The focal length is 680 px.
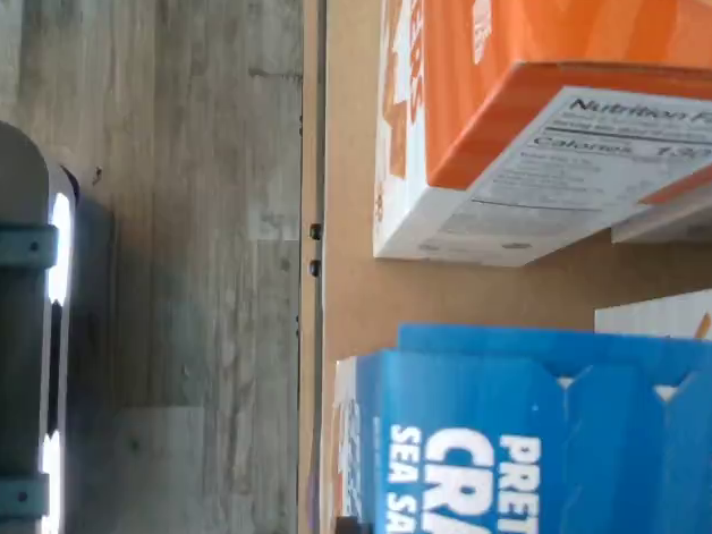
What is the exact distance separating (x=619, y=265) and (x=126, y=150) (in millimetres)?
874

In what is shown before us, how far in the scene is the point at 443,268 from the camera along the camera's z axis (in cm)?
32.4

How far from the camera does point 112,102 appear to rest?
1.05m

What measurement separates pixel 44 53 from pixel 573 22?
3.617 feet

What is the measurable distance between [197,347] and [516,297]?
0.76 metres

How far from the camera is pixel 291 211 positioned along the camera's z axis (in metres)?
1.06

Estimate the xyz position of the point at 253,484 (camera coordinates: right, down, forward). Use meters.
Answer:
(-0.148, 0.314, 0.988)

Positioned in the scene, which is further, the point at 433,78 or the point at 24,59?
the point at 24,59

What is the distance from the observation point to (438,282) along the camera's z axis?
0.32 metres

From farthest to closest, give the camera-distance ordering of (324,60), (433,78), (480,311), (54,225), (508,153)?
1. (54,225)
2. (324,60)
3. (480,311)
4. (433,78)
5. (508,153)

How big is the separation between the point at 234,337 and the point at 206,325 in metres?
0.04

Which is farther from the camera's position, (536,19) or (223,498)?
(223,498)

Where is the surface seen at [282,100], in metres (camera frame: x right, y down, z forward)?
(-0.115, -0.262, 1.082)

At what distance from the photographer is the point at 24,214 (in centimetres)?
68.3

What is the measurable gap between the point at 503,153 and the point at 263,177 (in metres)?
0.92

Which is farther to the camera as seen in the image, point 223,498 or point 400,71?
point 223,498

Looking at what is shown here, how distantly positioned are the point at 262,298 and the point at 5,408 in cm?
42.7

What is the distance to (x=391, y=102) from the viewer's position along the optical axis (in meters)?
0.27

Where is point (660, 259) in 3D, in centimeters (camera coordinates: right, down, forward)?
(14.8, -0.4, 33.2)

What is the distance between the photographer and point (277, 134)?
3.521ft

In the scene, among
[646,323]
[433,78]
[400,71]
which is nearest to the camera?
[433,78]

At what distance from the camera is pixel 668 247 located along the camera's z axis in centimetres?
33.1

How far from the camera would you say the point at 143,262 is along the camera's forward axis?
3.354 ft
